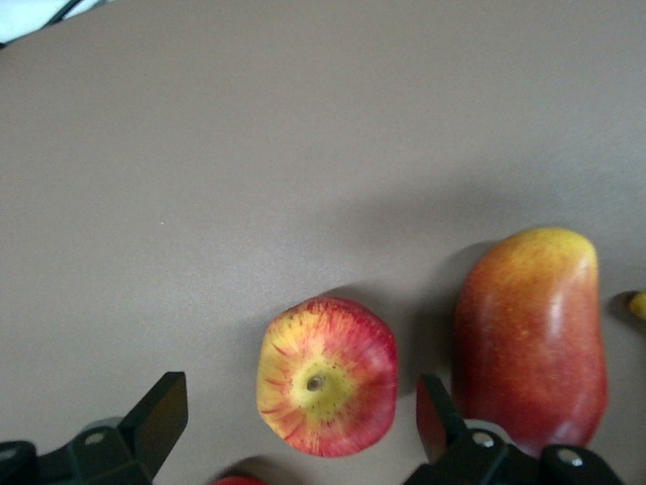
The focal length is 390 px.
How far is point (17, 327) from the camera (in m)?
0.25
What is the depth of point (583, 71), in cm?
21.1
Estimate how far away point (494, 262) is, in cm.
18.5
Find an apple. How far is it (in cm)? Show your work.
Location: (326, 388)
Edge pixels: (323, 456), (330, 297)
Apparent span = √((330 − 323)² + (456 − 297)²) = 159 px
Real span ≈ 6.8 cm
Depth = focal length × real span ÷ apparent span = 390 × 6.8 ÷ 159 = 16.7 cm
